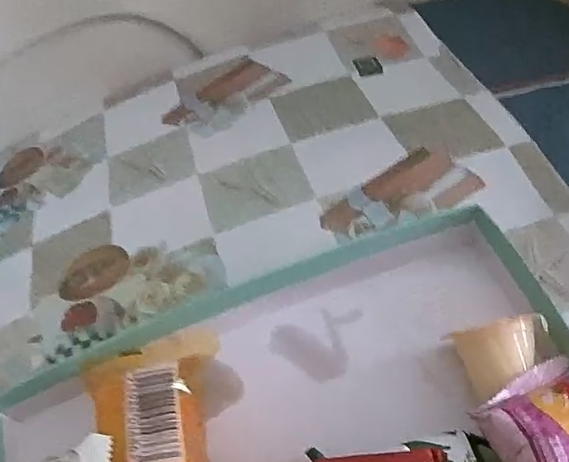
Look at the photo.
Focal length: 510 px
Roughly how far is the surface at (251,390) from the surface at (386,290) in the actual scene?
About 8.6 centimetres.
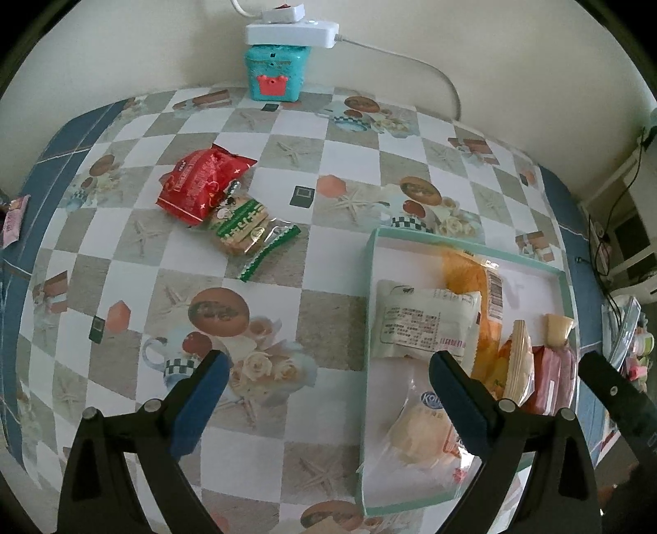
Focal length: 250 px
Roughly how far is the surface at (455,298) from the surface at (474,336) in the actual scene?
About 3.1 centimetres.
